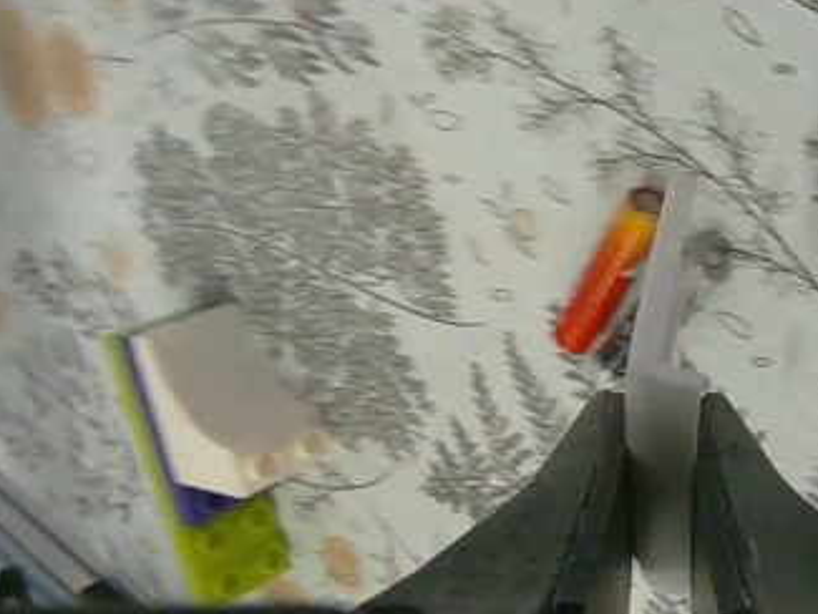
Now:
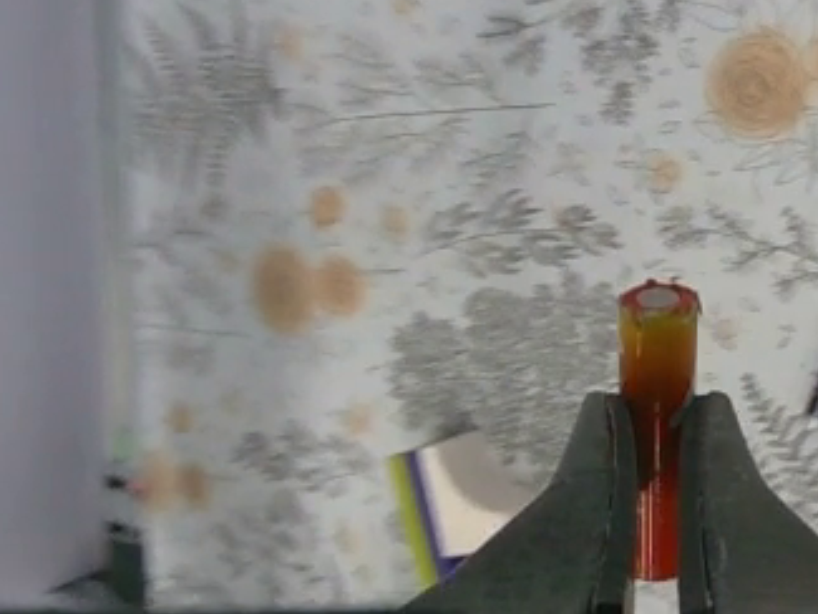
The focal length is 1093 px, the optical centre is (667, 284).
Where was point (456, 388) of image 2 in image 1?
[209, 241]
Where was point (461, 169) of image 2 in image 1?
out of view
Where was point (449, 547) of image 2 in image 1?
[181, 470]
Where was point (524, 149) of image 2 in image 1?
out of view
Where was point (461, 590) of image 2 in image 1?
on the gripper
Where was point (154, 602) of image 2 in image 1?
out of view
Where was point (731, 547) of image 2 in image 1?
on the gripper
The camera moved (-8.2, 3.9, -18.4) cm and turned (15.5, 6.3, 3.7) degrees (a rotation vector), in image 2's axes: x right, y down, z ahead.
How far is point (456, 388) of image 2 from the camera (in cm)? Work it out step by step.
Same point in image 1: (209, 241)
Lens distortion: small
Without the rotation = (209, 241) rotated by (-15.5, -6.3, -3.7) degrees = (50, 585)
Disparity in x = 50 − 456 = -406 px
Pixels from centre = 50 − 667 = -617 px
Depth = (focal length × move right − pixels from centre × move ahead) / disparity = (1093 × (-8.2) − (-617) × (-18.4)) / (-406) = (-8962.6 − 11352.8) / (-406) = -20315.4 / (-406) = 50.0 cm
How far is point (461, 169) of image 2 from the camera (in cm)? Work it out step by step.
Same point in image 1: out of view, so can't triangulate
Depth ≈ 48.1 cm
